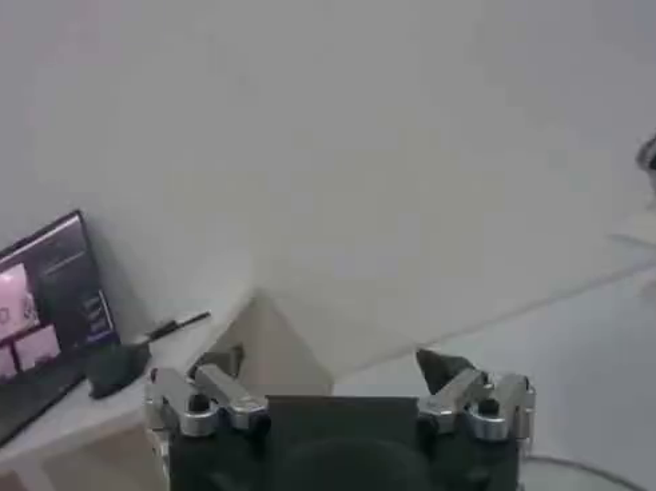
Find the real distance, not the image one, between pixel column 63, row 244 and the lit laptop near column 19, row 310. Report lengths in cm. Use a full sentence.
The straight-line distance between pixel column 63, row 244 and the lit laptop near column 19, row 310 is 15 centimeters.

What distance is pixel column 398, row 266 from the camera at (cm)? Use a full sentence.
The distance between the lens and pixel column 398, row 266 is 69 centimeters.

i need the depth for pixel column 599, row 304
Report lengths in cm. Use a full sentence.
From the lens, pixel column 599, row 304 is about 60 centimeters away.

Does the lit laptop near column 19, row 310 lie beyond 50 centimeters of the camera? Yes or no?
yes

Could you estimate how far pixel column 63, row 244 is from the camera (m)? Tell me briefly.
The depth of pixel column 63, row 244 is 0.73 meters.

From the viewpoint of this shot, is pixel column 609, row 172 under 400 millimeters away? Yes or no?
no

